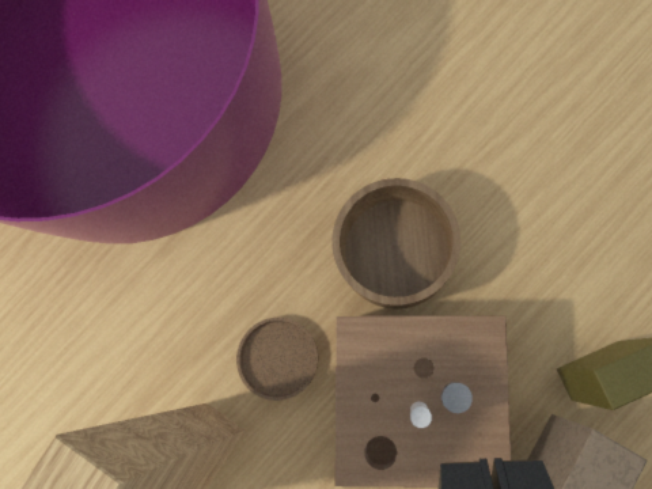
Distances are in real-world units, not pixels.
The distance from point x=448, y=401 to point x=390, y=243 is 4 inches.
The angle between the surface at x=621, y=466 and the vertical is 90 degrees.
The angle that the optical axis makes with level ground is 78 degrees.
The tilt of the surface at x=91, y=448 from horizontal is 90 degrees.
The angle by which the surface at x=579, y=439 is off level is 90 degrees.
